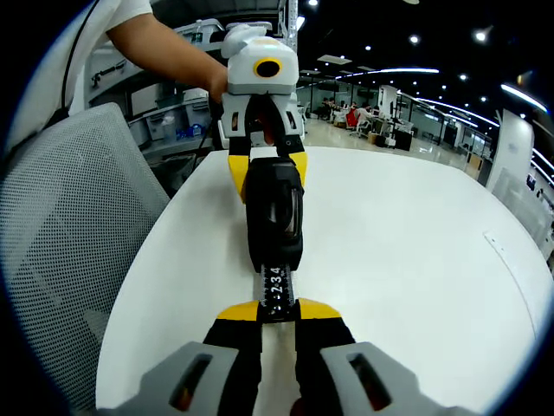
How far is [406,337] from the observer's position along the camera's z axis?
9.8 centimetres

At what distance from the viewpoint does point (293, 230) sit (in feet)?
0.455

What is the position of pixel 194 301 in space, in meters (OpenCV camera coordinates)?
(-0.074, 0.074, 0.132)

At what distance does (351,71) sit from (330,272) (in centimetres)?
686.0

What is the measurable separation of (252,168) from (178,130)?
122.1 centimetres

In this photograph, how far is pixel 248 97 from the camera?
174 mm

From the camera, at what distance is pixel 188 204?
25.6 centimetres

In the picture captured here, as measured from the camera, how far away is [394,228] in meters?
0.215

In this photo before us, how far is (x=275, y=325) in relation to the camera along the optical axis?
11.8 cm

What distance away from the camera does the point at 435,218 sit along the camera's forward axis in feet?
0.766

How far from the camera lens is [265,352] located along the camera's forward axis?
0.335 ft

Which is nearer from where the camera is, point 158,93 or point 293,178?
point 293,178

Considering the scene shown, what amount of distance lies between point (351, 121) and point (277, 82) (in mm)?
5127

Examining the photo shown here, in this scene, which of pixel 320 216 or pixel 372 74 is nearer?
pixel 320 216

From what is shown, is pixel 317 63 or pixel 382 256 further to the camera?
pixel 317 63

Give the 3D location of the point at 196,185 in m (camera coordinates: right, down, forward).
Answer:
(-0.154, -0.052, 0.306)

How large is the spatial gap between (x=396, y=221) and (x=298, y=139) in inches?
7.03

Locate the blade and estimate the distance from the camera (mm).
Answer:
(275, 290), 120 mm
